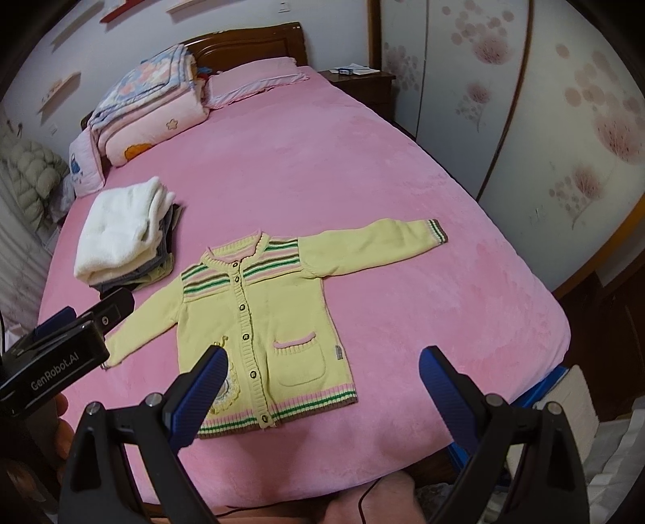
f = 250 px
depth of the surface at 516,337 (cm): 36.2
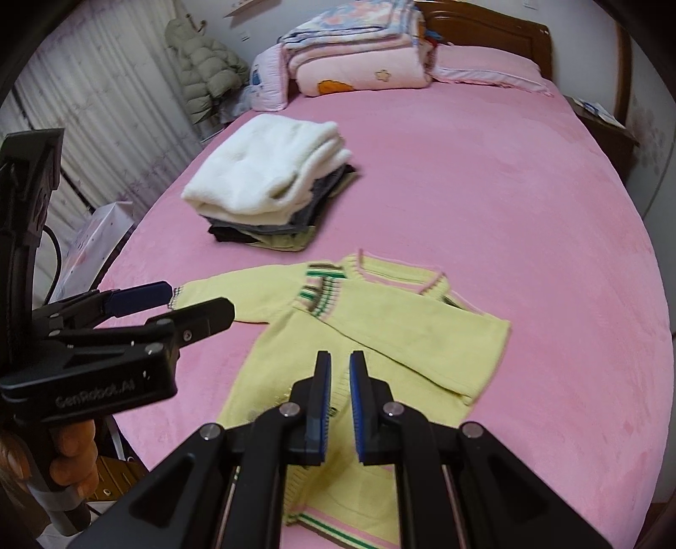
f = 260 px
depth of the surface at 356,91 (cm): 88.9
